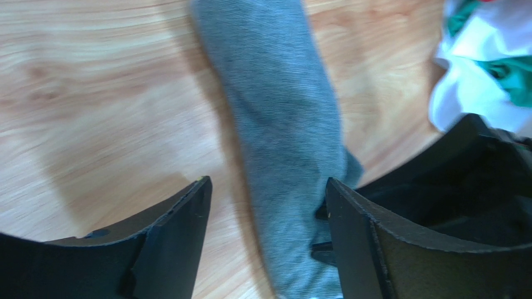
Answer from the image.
please estimate depth for the napkin located at 280,124
17.8 cm
Is the napkin located at 280,124 left or right of the gripper, and by how much?
Right 0.7 cm
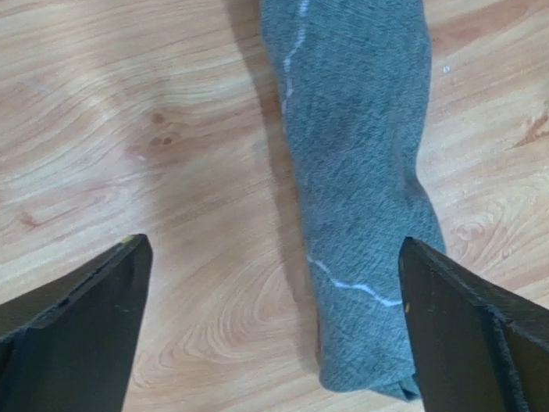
please estimate depth for the napkin located at 351,113
21.2 cm
Is the napkin located at 351,113 left or right of the gripper, and by how much?
Right 3.1 cm
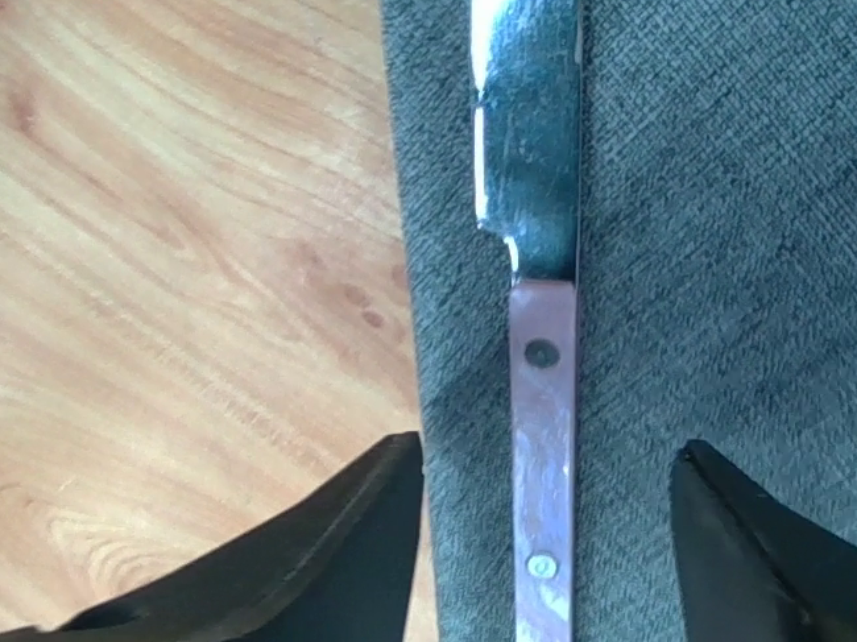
please estimate depth for the lilac-pink handle located at 545,456
16.0 cm
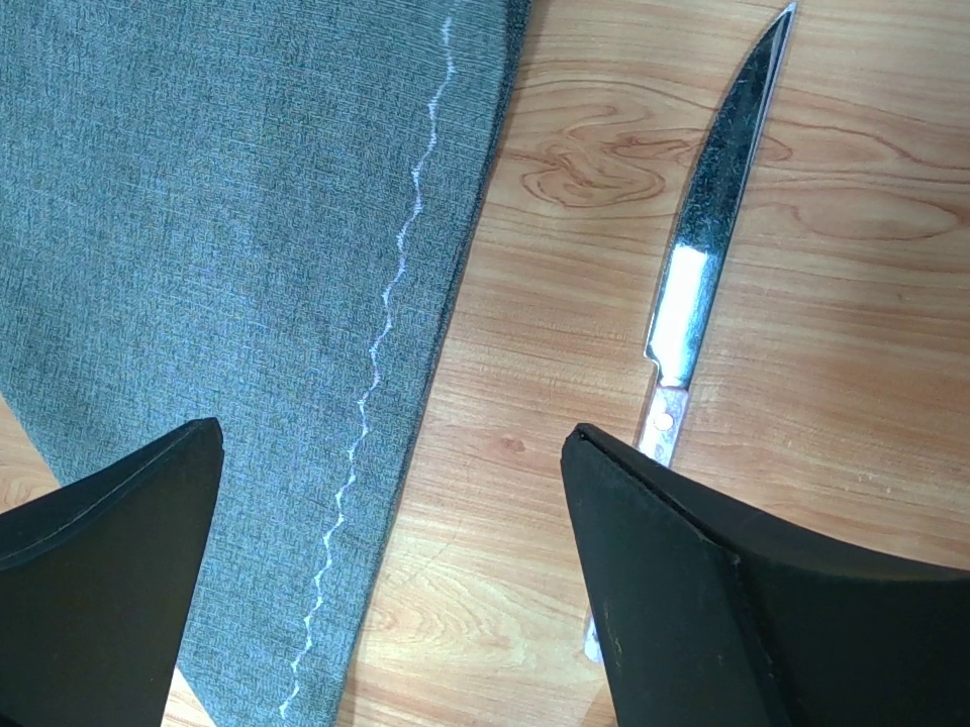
please estimate depth for the thin knife located at 693,257
21.6 cm
